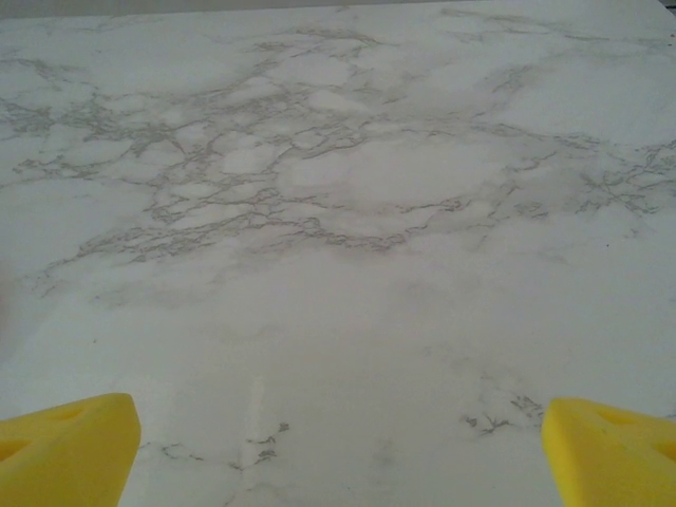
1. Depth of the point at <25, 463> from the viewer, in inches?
about 2.5 inches
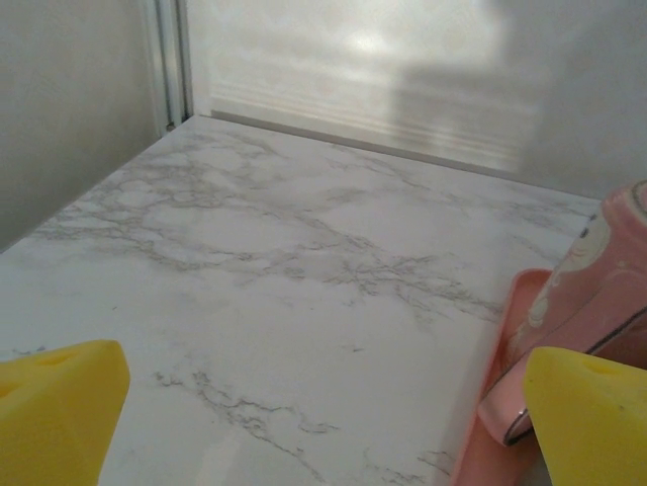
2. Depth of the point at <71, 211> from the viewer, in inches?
about 12.0 inches
